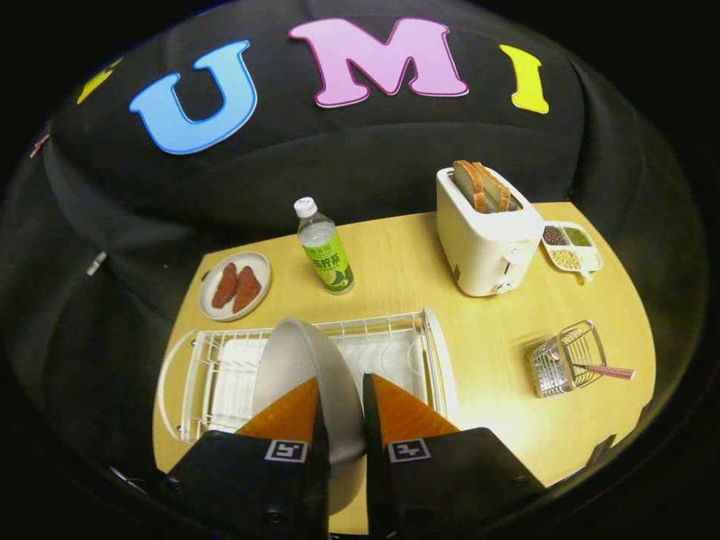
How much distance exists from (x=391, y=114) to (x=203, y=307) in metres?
0.657

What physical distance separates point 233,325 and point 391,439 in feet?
1.583

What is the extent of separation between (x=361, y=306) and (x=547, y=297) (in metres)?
0.361

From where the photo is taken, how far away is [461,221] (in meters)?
0.336

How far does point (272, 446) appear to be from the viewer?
0.059 metres

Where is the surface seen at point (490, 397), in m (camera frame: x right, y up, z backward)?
(0.200, -0.216, -0.284)

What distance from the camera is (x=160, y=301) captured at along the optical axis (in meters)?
0.691

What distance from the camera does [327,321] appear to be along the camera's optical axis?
43.1cm

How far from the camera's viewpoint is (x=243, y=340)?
16.00 inches

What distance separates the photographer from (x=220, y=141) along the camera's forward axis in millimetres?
415

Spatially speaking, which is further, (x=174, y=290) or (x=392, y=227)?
(x=174, y=290)

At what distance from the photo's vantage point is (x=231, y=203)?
22.12 inches

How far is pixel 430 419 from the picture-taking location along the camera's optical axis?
83 mm

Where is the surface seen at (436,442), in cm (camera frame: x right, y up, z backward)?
(2.8, -6.8, -6.2)

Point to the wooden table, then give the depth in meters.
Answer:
(495,390), 0.289 meters

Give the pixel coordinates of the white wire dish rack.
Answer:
[390, 352]

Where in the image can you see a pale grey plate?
(304, 360)

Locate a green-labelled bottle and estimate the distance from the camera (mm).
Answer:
(325, 247), 365 mm

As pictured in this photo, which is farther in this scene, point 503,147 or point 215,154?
point 503,147

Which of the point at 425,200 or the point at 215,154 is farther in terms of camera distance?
the point at 425,200

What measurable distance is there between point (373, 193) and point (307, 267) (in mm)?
274

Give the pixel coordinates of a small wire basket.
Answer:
[566,360]
